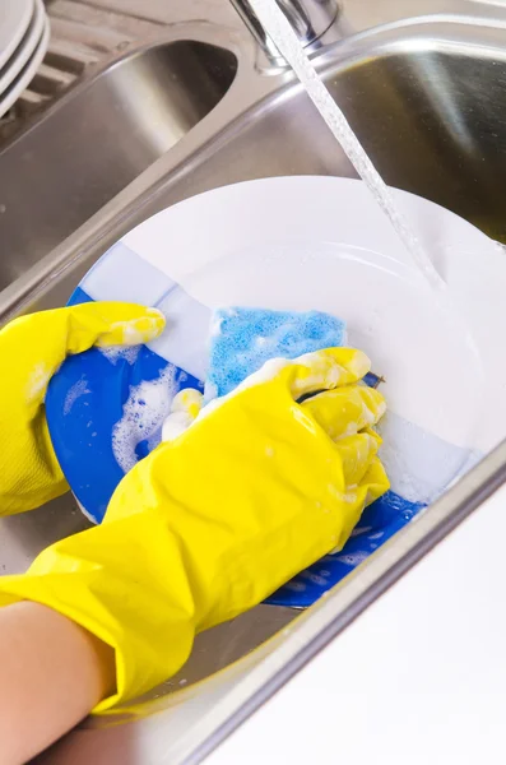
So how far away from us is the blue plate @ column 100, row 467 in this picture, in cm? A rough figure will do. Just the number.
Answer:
72
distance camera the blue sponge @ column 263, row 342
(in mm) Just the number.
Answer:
721
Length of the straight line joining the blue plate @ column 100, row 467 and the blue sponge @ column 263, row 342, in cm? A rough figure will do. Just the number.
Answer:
12
